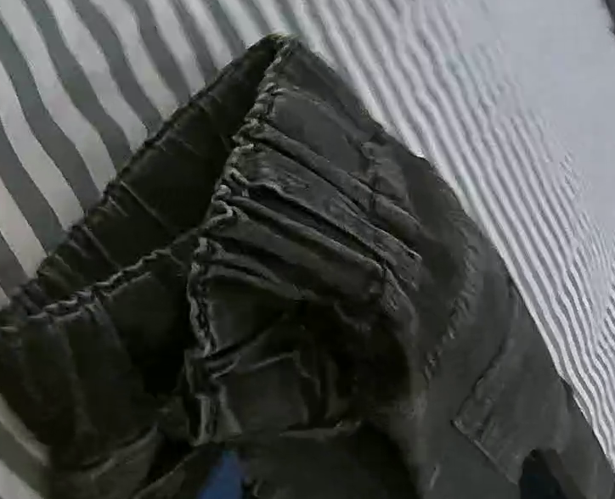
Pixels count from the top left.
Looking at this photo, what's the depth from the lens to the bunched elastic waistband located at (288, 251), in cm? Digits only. 13.0
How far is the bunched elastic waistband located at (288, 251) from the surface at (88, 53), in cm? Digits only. 9.1
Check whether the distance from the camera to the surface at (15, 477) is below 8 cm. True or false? False
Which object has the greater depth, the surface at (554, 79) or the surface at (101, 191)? surface at (554, 79)
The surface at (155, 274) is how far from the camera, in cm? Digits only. 13.9
